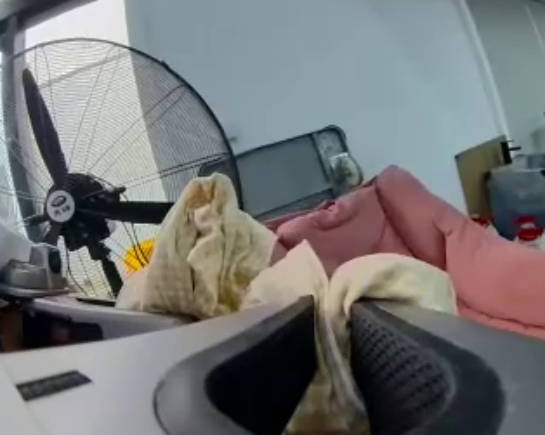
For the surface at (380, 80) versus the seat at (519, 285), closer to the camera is the seat at (519, 285).
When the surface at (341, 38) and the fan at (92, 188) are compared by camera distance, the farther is the surface at (341, 38).
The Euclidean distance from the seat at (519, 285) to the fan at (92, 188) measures 103 centimetres.
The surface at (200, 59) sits 120 centimetres from the camera.
